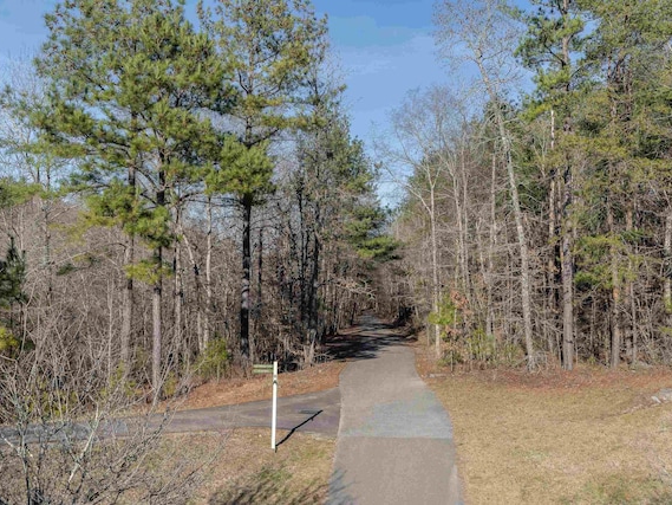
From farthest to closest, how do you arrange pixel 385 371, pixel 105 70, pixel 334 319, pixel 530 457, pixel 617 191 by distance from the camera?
pixel 334 319
pixel 385 371
pixel 617 191
pixel 105 70
pixel 530 457

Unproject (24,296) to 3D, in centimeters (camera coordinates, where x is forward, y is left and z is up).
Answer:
(1286, 753, -105)

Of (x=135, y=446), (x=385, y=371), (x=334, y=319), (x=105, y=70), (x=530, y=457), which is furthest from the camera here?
(x=334, y=319)

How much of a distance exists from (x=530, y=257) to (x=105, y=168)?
14177mm

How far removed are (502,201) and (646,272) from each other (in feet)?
24.2

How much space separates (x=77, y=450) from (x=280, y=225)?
18.7 meters

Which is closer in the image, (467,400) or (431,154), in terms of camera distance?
(467,400)

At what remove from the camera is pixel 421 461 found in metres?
9.78

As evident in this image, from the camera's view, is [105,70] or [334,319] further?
[334,319]

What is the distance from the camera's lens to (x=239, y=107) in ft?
56.0

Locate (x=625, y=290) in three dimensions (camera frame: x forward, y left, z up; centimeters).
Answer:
(1825, -993, -130)

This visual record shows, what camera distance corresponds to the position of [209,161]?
15629 mm

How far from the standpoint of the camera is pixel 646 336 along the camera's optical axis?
58.5 feet

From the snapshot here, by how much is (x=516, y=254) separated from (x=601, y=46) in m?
7.80

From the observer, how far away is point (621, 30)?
16.0 meters

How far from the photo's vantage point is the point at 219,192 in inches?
603

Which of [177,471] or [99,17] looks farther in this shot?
[99,17]

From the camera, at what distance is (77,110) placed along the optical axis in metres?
13.5

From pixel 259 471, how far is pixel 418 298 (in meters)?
21.3

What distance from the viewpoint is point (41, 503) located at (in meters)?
3.61

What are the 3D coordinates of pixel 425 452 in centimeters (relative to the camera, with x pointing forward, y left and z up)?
(1025, -173, -384)

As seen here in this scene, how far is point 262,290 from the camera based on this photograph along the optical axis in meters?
28.9

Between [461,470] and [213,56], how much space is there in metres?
12.9
